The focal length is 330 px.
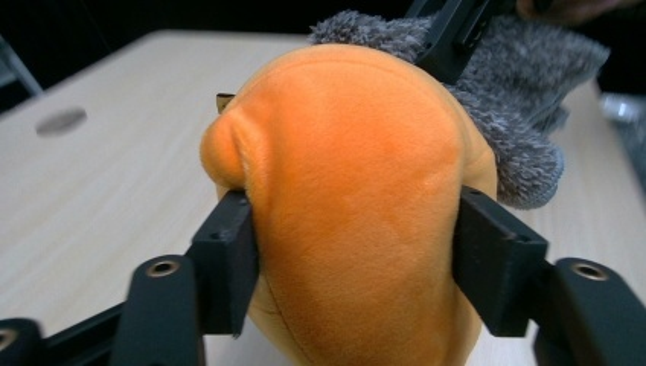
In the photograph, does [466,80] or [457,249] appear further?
[466,80]

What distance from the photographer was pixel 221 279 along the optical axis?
0.067m

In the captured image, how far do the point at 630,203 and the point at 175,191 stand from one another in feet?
1.057

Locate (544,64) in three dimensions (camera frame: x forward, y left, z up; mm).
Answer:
(155, -105, 56)

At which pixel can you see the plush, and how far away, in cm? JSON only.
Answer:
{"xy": [351, 199], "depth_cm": 7.7}

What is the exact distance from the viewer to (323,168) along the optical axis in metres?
0.078

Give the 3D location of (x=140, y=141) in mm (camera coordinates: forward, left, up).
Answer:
(315, 174, 40)

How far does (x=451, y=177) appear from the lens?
0.079 meters

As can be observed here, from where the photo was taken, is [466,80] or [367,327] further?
[466,80]

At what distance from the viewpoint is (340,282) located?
0.078 metres

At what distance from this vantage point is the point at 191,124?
329 millimetres

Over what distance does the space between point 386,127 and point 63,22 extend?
1731 millimetres

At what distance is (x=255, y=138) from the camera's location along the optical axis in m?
0.083

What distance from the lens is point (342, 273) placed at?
7.8 centimetres

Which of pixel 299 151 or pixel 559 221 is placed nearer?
pixel 299 151

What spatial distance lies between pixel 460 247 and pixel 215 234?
59 millimetres

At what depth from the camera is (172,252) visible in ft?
0.714

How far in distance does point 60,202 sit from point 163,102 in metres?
0.150
